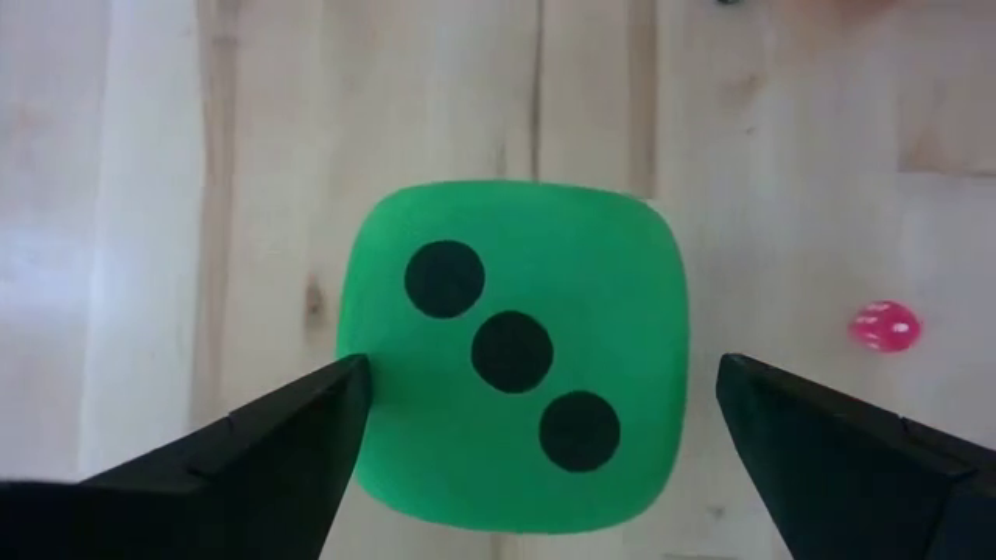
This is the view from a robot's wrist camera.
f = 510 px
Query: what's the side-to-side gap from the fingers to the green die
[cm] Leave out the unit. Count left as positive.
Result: +0.8
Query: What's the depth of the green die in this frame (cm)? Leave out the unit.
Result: 10.6
